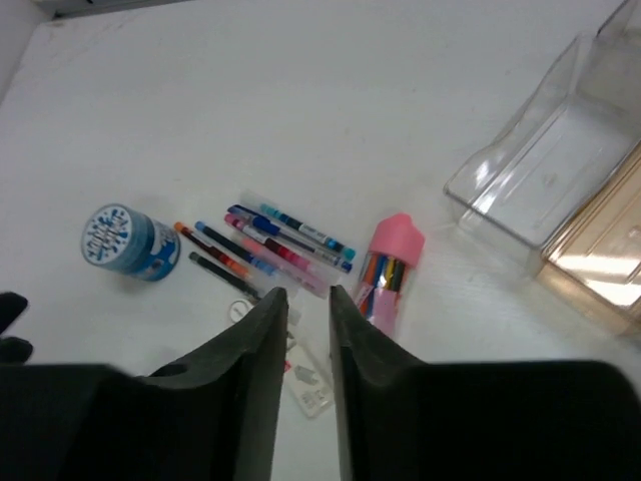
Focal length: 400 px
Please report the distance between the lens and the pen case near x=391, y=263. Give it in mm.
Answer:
about 309 millimeters
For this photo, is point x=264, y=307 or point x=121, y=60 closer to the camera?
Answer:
point x=264, y=307
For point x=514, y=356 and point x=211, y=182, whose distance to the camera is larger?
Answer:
point x=211, y=182
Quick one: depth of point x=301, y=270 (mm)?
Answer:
about 366 millimeters
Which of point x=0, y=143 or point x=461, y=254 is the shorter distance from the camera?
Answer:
point x=461, y=254
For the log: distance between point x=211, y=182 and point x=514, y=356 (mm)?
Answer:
about 339 millimeters
